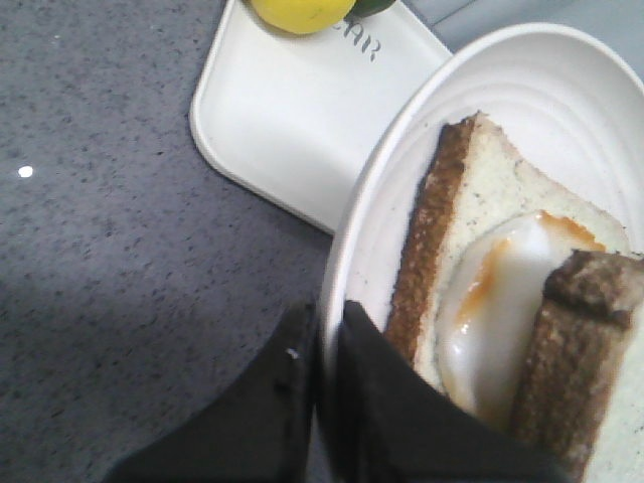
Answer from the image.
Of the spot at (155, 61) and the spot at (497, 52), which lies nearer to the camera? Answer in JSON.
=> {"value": "spot at (497, 52)"}
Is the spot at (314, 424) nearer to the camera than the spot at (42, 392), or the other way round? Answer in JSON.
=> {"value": "spot at (314, 424)"}
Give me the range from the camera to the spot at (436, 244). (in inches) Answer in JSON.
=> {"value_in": 6.1}
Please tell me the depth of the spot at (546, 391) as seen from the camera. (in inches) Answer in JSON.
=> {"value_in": 5.3}
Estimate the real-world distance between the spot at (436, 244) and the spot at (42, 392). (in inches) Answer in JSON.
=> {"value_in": 6.3}
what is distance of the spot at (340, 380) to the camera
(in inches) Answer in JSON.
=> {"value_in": 4.1}
